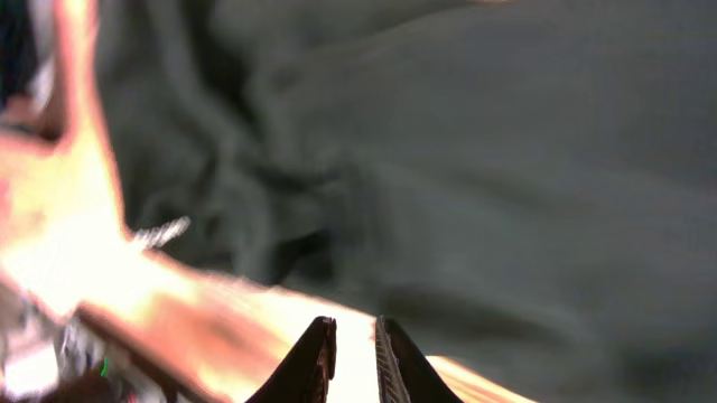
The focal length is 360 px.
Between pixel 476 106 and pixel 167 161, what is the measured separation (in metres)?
0.210

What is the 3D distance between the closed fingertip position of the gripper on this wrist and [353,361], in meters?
0.159

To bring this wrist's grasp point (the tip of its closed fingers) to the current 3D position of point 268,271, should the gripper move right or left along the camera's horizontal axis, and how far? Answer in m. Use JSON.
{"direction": "left", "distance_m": 0.054}

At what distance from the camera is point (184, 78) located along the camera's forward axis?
236mm

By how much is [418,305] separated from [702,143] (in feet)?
0.450

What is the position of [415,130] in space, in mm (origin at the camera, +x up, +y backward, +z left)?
(35, -179, -30)

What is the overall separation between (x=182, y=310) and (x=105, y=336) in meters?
0.178

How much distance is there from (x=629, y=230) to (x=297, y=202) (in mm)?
166

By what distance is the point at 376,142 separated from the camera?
7.53 inches

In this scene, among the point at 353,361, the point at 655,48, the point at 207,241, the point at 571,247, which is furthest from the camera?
the point at 207,241

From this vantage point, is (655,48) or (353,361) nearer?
(655,48)

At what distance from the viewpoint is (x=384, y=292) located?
209mm

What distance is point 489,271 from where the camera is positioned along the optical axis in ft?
0.575

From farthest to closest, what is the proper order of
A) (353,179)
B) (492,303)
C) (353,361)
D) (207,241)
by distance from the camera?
(207,241)
(353,361)
(353,179)
(492,303)

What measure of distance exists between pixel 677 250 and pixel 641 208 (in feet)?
0.064

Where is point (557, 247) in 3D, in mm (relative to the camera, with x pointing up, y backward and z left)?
(-21, -157, -88)

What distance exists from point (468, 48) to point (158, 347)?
41.4 centimetres

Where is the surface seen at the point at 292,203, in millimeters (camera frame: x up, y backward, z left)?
(-2, -224, 38)

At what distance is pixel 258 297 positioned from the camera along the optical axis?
27.6cm

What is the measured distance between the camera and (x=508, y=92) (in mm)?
154

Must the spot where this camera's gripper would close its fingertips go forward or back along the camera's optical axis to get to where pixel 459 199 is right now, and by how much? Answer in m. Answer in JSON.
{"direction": "forward", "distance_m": 0.080}

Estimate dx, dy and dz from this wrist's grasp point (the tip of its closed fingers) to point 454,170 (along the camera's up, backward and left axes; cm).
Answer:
(4.9, -7.9, -4.8)

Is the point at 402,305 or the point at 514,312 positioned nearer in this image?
the point at 514,312

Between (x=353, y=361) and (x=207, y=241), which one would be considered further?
(x=207, y=241)

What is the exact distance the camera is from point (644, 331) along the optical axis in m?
0.147

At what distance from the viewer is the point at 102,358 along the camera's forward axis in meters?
0.407

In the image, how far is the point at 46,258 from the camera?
0.508 m
